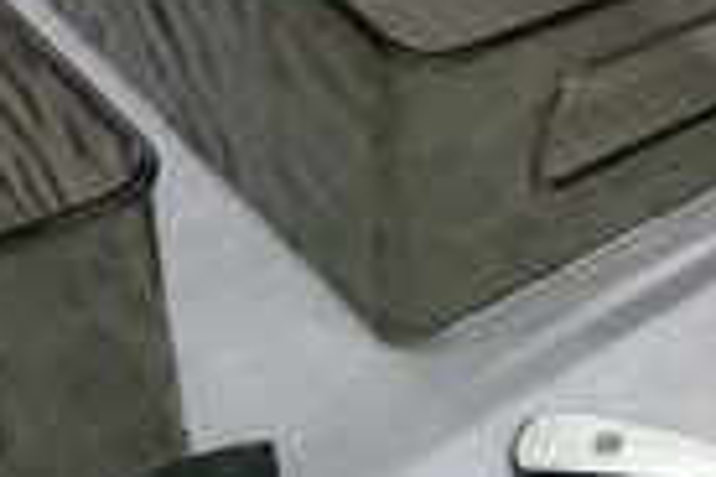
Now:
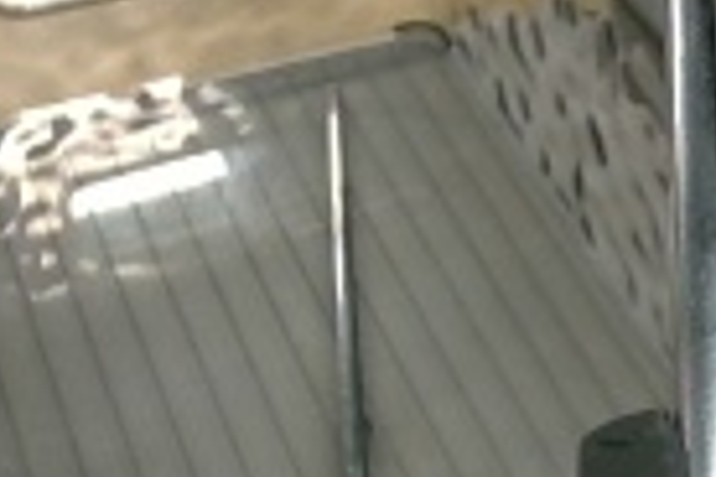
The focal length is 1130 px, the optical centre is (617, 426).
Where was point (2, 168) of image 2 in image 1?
out of view
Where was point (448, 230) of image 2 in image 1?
out of view
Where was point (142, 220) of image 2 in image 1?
out of view
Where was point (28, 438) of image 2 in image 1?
out of view
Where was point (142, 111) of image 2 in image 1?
out of view
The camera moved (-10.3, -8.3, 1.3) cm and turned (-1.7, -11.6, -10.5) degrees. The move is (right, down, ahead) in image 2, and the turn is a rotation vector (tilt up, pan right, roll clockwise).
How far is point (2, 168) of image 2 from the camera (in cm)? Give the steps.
Match in image 1: out of view, so can't triangulate
Depth ≈ 28.3 cm
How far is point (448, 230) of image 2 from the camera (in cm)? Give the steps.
Match in image 1: out of view, so can't triangulate
Depth ≈ 28.8 cm
